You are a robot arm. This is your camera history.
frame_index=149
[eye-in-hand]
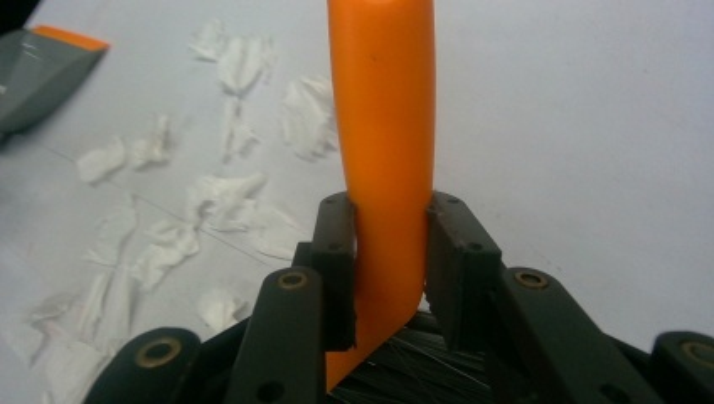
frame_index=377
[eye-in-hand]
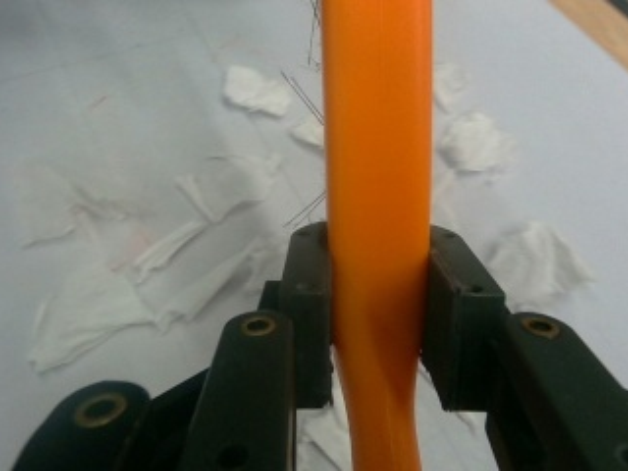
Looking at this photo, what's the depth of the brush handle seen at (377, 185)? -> About 85 mm.
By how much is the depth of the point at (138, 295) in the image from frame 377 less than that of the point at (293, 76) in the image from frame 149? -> 40 mm.
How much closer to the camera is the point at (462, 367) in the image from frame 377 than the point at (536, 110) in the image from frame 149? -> 107 mm.
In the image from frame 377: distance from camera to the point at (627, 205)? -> About 271 mm.
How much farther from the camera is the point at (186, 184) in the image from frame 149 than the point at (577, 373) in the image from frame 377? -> 205 mm.
